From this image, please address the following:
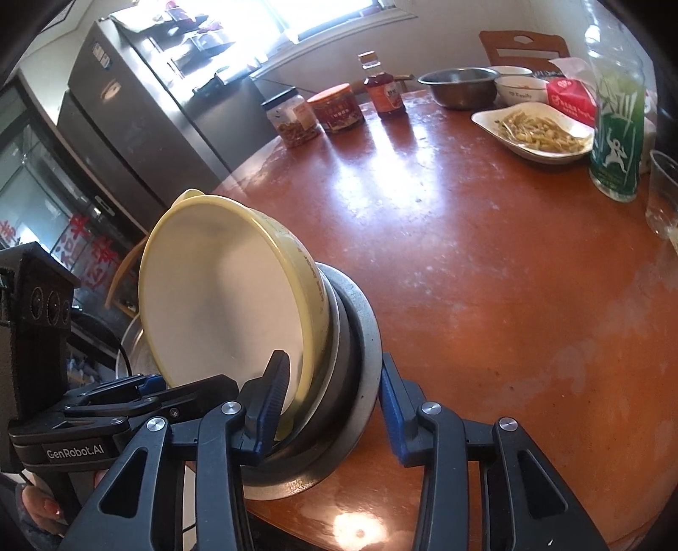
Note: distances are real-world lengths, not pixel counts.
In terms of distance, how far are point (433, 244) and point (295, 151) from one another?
455mm

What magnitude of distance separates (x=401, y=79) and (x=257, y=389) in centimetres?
133.4

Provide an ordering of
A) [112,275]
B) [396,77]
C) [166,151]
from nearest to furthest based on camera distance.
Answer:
[166,151] < [396,77] < [112,275]

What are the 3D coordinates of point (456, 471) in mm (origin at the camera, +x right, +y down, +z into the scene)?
(31, 45, 49)

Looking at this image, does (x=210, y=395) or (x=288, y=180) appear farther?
(x=288, y=180)

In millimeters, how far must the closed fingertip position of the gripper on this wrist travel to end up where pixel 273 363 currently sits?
36

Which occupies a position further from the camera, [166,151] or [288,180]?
[166,151]

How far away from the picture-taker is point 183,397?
0.105 m

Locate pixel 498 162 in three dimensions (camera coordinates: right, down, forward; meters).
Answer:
(0.201, -0.157, 0.245)

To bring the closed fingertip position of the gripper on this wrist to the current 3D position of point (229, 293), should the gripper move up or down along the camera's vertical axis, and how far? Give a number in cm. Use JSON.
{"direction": "up", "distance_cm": 3.5}

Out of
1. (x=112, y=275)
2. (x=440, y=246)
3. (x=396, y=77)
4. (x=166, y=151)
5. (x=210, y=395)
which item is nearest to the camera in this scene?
(x=210, y=395)

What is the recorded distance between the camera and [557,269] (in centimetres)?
15.2

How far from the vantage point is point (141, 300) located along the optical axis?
0.120m

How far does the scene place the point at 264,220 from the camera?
9.2 cm

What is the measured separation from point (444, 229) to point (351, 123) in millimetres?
393

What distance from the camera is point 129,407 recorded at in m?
0.081

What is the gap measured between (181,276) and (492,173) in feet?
1.036

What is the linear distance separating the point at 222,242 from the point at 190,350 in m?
0.068

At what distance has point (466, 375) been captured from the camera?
0.492 ft

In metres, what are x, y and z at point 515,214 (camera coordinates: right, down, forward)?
(0.171, -0.072, 0.198)

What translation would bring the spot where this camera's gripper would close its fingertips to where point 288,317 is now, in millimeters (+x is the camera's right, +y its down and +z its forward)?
(-25, -22, 2)

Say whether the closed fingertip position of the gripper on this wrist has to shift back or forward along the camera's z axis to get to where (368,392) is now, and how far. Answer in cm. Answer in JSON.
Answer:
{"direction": "back", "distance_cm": 2.7}

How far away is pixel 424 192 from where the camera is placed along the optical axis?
0.880 feet

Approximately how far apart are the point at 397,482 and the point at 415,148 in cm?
39.6

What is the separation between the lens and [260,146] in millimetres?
1125

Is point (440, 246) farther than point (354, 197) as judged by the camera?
No

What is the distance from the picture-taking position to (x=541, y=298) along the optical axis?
0.488 ft
